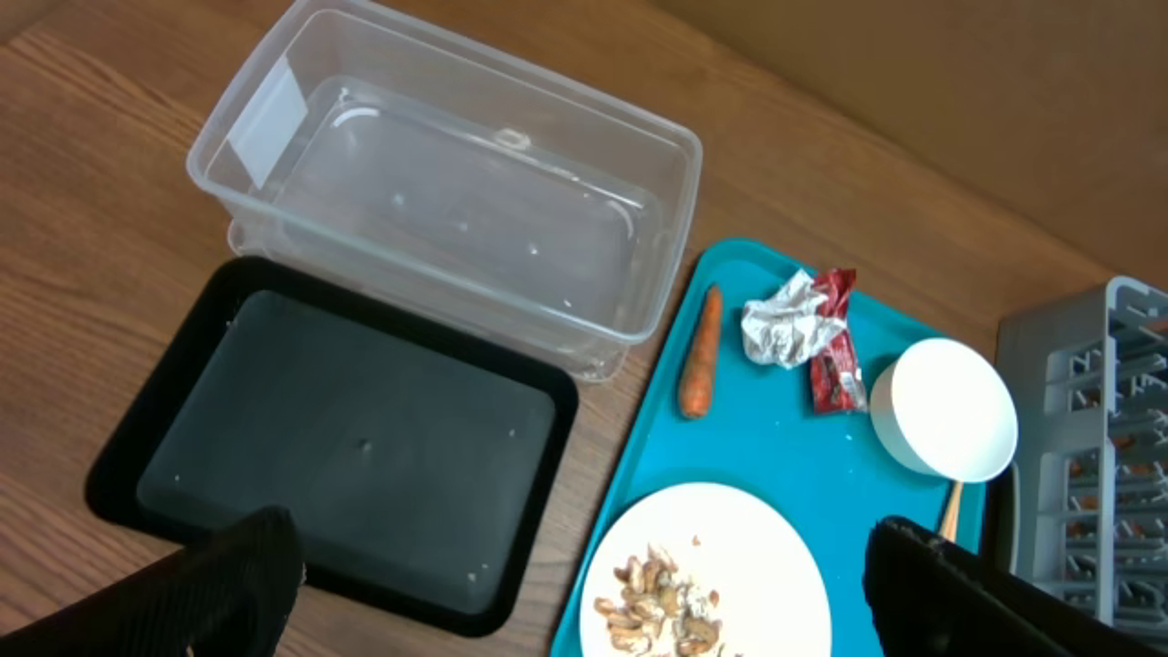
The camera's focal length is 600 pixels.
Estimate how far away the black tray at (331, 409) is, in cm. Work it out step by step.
Physical size ≈ 27.5 cm
Edges: (149, 378), (544, 504)
Apparent size = √((544 − 149)² + (504 − 378)²) = 415 px
Depth = focal length × physical size ÷ apparent size = 600 × 27.5 ÷ 415 = 39.8 cm
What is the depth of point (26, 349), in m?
0.395
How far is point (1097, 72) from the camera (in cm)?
50.4
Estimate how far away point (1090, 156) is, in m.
0.565
